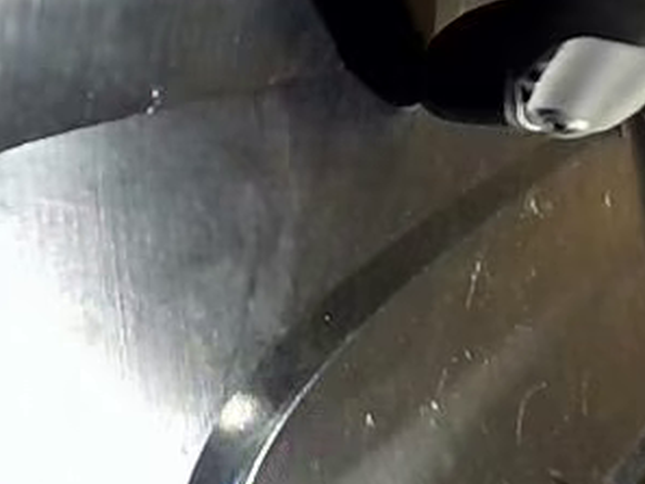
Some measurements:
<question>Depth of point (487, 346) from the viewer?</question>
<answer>15.8 centimetres.</answer>
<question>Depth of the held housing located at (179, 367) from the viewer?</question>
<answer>9.5 centimetres.</answer>
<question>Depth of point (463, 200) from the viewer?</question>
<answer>14.2 centimetres.</answer>
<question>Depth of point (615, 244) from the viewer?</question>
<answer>15.4 centimetres.</answer>
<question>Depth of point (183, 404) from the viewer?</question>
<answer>9.4 centimetres.</answer>
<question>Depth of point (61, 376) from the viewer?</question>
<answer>6.7 centimetres.</answer>
